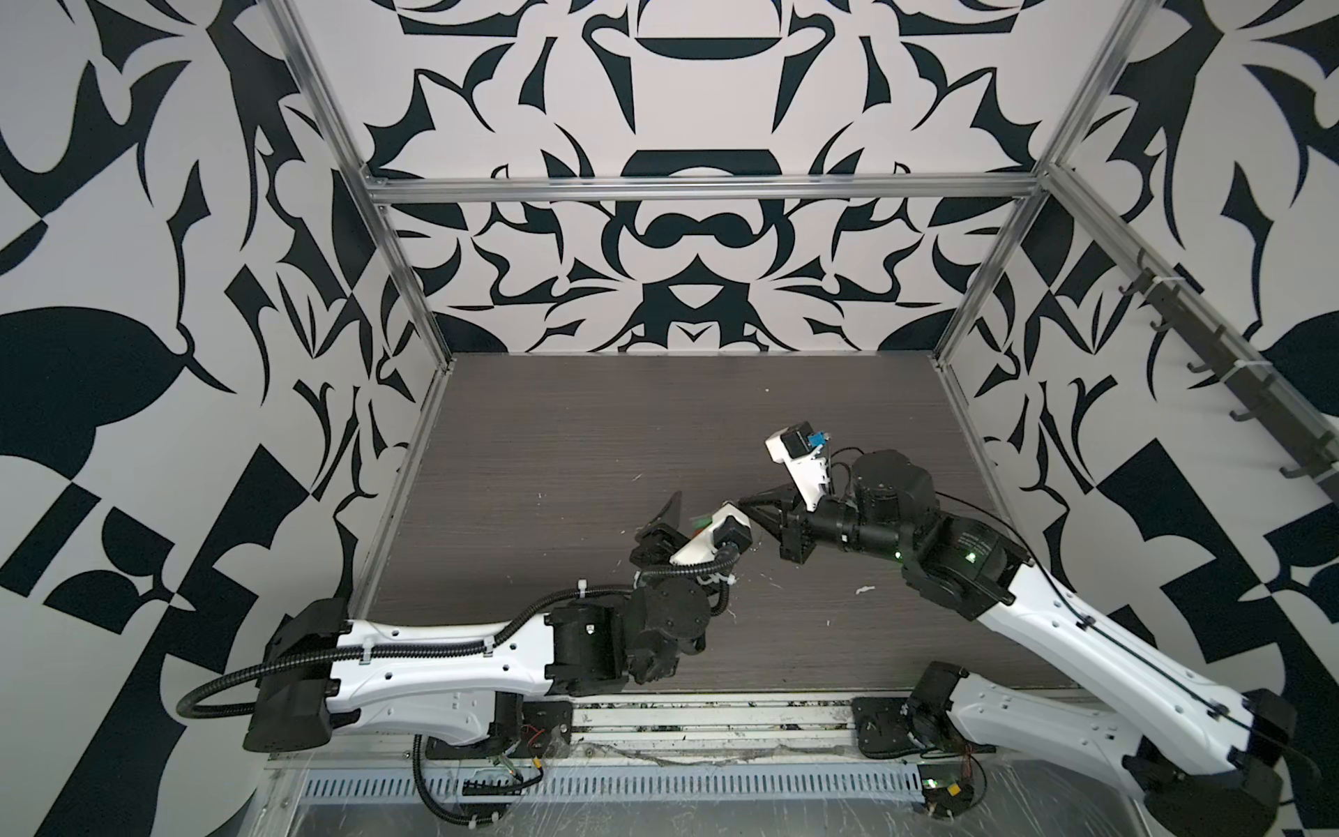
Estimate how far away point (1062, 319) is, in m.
0.907
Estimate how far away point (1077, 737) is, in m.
0.519
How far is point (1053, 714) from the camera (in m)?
0.549
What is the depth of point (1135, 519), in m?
0.764
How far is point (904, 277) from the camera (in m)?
1.124
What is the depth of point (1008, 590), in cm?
46.3
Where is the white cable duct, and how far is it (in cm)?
(362, 782), 71.4 cm
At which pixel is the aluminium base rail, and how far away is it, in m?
(604, 727), 0.763 m
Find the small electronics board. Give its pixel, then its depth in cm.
(946, 789), 71.0 cm
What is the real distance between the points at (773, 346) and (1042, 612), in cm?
88.6
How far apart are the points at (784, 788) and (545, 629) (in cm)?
45.6
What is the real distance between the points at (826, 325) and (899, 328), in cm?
16.7
